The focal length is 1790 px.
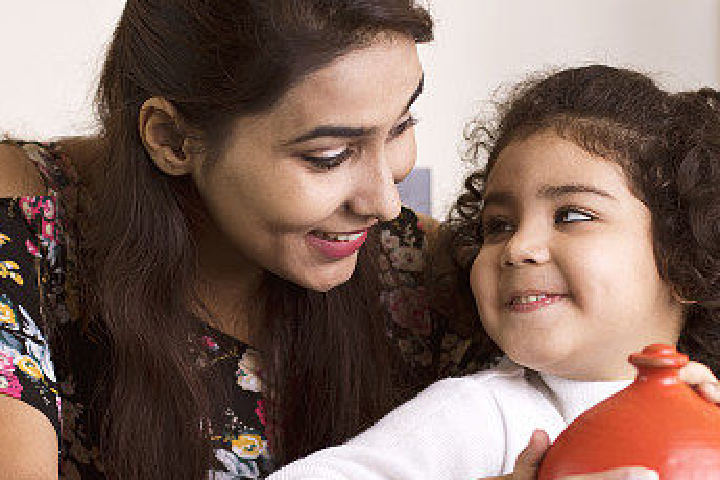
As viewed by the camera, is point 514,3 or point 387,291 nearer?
point 387,291

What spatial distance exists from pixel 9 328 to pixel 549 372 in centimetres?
47

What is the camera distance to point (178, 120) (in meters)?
1.62

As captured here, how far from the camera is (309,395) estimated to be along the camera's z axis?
1.75m

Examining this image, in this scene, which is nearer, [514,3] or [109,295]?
[109,295]

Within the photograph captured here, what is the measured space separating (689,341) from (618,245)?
0.19 m

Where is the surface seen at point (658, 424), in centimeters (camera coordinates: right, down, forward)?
(19, 12, 111)

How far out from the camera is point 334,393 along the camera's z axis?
5.69 ft

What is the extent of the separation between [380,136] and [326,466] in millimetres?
311

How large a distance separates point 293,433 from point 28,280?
0.32 meters

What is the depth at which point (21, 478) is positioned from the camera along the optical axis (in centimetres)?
136

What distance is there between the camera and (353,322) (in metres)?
1.76

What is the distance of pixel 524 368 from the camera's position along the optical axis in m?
1.61

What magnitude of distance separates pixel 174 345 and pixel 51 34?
195 cm

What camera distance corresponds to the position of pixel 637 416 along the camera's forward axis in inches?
44.0

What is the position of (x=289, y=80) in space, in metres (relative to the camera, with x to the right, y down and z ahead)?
(-0.06, -0.14, 1.54)

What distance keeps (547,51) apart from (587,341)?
7.36ft

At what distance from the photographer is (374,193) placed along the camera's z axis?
1.55 metres

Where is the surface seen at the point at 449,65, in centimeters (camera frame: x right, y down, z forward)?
(18, -35, 365)

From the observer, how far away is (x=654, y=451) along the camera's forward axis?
1095 mm

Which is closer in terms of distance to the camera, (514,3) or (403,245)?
(403,245)

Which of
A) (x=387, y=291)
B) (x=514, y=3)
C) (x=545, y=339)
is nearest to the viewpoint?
(x=545, y=339)

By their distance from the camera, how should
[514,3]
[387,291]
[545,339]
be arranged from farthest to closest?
1. [514,3]
2. [387,291]
3. [545,339]
